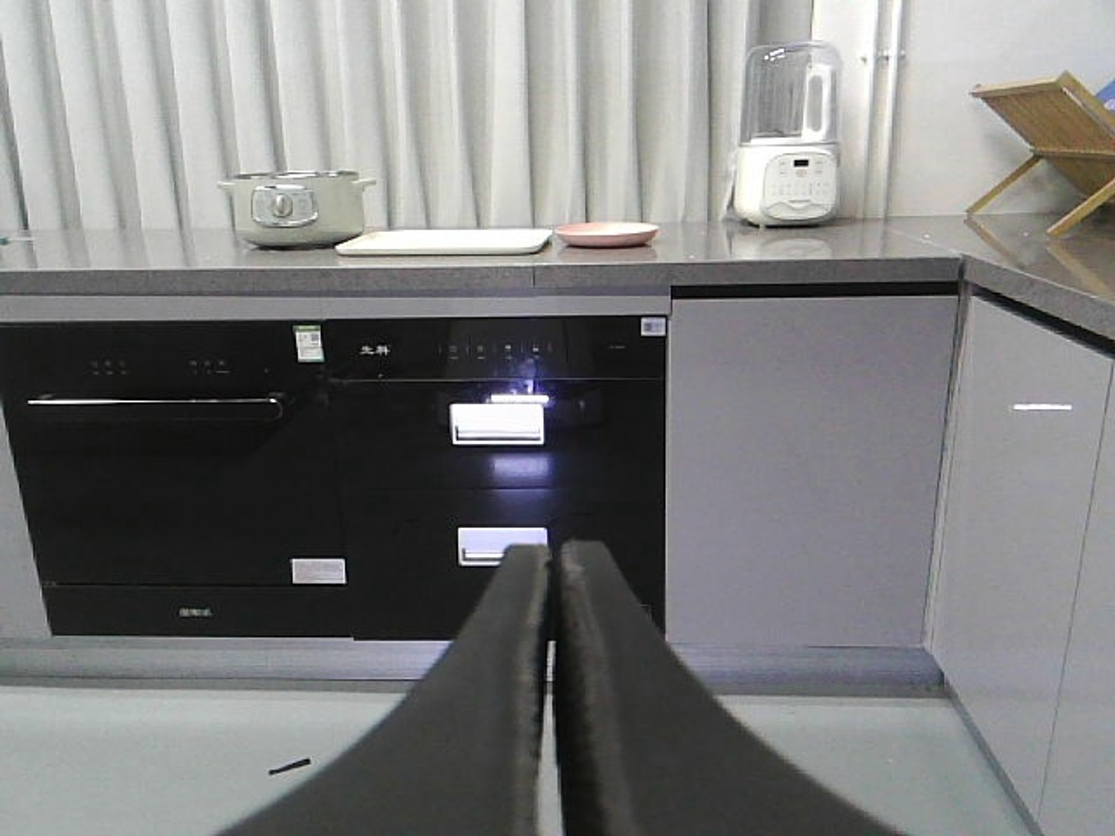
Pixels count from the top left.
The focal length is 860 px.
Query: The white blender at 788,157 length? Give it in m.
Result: 0.38
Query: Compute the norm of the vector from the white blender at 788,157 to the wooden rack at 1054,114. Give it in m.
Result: 0.48
